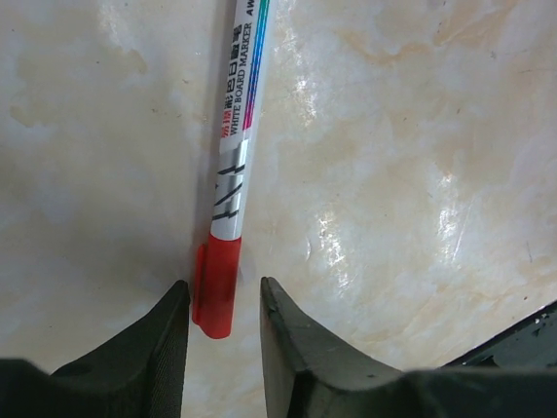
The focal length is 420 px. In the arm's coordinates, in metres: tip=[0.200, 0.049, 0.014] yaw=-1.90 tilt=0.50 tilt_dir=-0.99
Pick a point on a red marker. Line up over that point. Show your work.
Red marker: at (219, 252)
Spot straight below the gripper: (224, 288)
Gap right in the picture ≈ -0.002 m
Gap up in the picture ≈ 0.015 m
Picture right, in the arm's axes = (cos(yaw), sin(yaw)) = (cos(-1.90), sin(-1.90)) = (-0.323, -0.946)
Picture up, in the arm's axes = (-sin(yaw), cos(yaw)) = (0.946, -0.323)
Move = gap right × picture right + gap up × picture up = -0.002 × (-0.323, -0.946) + 0.015 × (0.946, -0.323) = (0.015, -0.003) m
New position = tip + move = (0.200, 0.049) + (0.015, -0.003) = (0.215, 0.046) m
Distance to move = √(0.015² + (-0.003)²) = 0.015 m
Lined up to begin with (within 0.02 m)? 0.015 < 0.02, so yes
